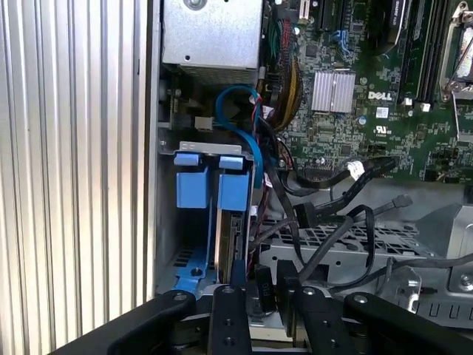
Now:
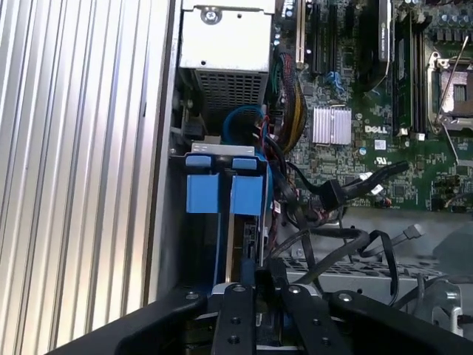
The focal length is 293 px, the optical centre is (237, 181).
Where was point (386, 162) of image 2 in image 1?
[385, 131]
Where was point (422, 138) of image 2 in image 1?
[426, 109]
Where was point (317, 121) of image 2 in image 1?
[318, 87]
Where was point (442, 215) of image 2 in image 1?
[434, 184]
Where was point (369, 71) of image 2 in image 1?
[378, 36]
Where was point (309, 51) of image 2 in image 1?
[315, 3]
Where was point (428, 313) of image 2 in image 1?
[393, 291]
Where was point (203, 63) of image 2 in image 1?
[187, 57]
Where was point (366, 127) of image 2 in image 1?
[370, 93]
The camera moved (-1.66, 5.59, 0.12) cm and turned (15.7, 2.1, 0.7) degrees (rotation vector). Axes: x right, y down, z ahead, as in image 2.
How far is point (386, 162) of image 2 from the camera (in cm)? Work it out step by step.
In image 1: (385, 131)
Lens distortion: small
Corrected for the turn = (385, 131) rotated by (-15.7, -2.1, -0.7) degrees = (370, 210)
Shift in y = 210 − 162 = 48 px
Pixels from centre = 210 − 181 = 29 px
Depth = (focal length × move down − pixels from centre × move ahead) / shift = (293 × 5.59 − 29 × 0.12) / 48 = (1637.87 − 3.48) / 48 = 1634.39 / 48 = 34.0 cm
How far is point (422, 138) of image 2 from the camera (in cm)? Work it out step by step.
In image 1: (426, 109)
Lens distortion: small
Corrected for the turn = (426, 109) rotated by (-15.7, -2.1, -0.7) degrees = (406, 189)
Shift in y = 189 − 138 = 51 px
Pixels from centre = 189 − 181 = 8 px
Depth = (focal length × move down − pixels from centre × move ahead) / shift = (293 × 5.59 − 8 × 0.12) / 51 = (1637.87 − 0.96) / 51 = 1636.91 / 51 = 32.1 cm
